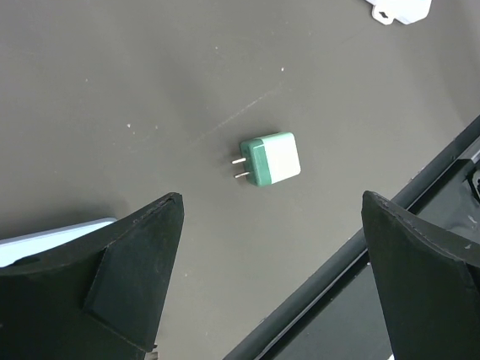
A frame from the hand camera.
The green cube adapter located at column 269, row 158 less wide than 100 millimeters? yes
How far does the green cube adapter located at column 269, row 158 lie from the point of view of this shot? Looks like 0.29 meters.
